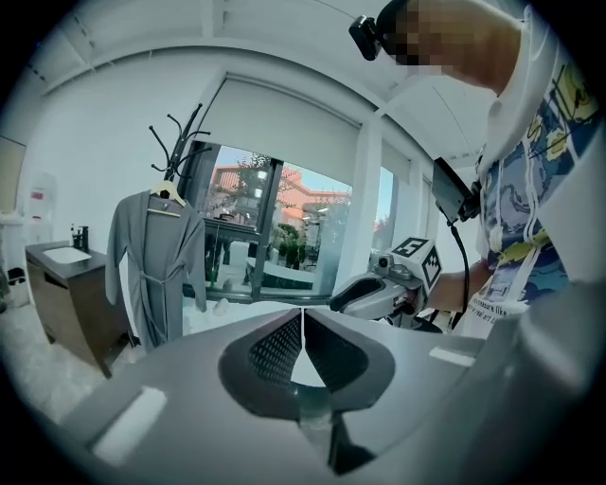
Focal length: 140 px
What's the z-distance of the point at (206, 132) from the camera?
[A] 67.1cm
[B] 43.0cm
A
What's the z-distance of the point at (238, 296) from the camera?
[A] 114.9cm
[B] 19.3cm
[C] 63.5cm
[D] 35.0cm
A
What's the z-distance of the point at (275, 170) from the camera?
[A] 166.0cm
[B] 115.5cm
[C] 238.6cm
B
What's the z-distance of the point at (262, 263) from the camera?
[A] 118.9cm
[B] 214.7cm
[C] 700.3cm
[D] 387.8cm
A
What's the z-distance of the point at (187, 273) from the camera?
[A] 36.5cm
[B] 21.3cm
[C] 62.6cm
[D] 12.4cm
C
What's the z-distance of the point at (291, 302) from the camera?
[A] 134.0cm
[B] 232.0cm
A
